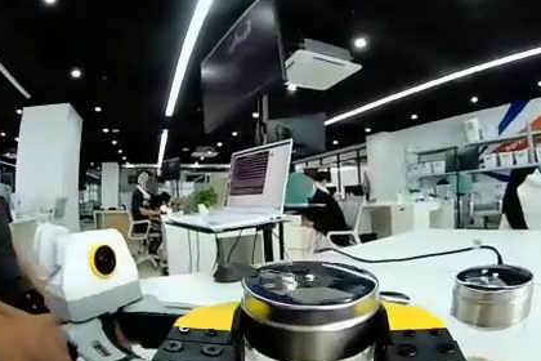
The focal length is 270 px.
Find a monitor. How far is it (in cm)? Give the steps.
Pixel: (305, 130)
Opposite edges: (295, 117), (299, 157)
Size in the image = sqrt((299 - 295)**2 + (157 - 117)**2) = 40 px
Physical size ~ 32.9 cm
Depth = focal length * physical size / size in the image = 270 * 32.9 / 40 = 222.1 cm
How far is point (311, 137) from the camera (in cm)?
208.8
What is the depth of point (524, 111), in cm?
382.6
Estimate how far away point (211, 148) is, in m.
5.537
